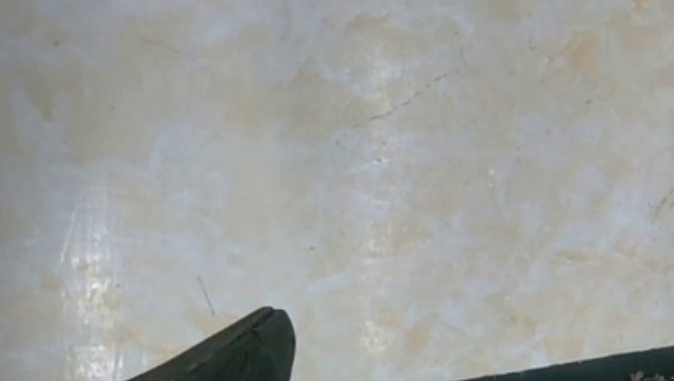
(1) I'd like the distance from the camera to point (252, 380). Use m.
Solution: 0.131 meters
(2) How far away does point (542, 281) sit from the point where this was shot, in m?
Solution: 0.391 meters
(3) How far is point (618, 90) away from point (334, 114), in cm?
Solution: 16.0 centimeters
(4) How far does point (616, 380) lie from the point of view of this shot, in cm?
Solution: 42.8 centimeters
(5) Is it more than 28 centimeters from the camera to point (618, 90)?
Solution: Yes
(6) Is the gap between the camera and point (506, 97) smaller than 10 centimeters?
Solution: No
